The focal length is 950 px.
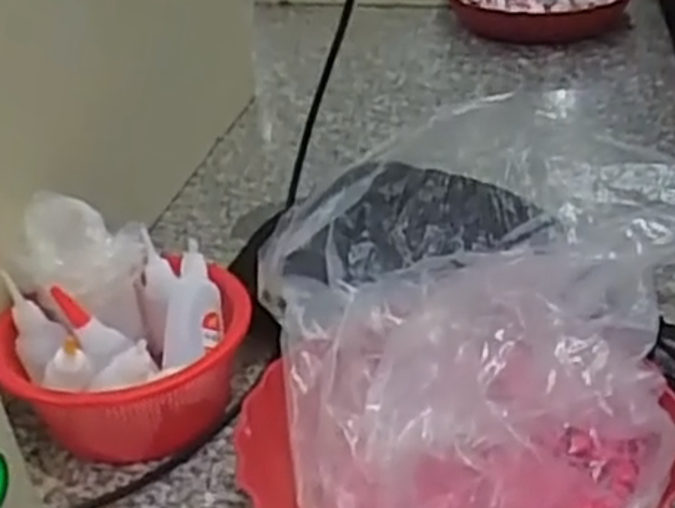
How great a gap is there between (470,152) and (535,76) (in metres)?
0.505

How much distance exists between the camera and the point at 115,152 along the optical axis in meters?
1.519

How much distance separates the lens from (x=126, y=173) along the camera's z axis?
156.2 cm

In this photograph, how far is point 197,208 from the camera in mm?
872

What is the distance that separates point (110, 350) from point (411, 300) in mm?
188

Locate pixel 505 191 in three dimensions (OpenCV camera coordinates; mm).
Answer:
(116, -43, 647)

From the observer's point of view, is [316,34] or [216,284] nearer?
[216,284]

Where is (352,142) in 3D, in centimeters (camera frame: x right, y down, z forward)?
(1.6, -11.2, 97.3)

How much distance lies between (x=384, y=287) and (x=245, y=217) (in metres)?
0.268

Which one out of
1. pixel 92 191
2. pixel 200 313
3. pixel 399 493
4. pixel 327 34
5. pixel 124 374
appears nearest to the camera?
pixel 399 493

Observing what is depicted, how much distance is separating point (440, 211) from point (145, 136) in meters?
0.931

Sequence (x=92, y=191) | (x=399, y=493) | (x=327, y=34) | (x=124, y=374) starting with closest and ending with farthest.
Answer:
1. (x=399, y=493)
2. (x=124, y=374)
3. (x=327, y=34)
4. (x=92, y=191)

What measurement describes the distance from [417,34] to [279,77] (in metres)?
0.216

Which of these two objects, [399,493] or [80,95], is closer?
[399,493]

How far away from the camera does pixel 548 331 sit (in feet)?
1.615

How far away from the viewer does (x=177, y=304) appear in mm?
614

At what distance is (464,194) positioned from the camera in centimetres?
65.6

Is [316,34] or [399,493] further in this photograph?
[316,34]

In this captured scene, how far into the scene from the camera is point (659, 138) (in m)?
0.941

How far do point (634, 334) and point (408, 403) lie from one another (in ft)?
0.430

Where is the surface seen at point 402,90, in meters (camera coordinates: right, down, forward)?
(0.075, -0.185, 1.087)

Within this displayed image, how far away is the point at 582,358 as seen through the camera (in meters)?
0.472

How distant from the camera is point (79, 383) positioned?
1.818 ft
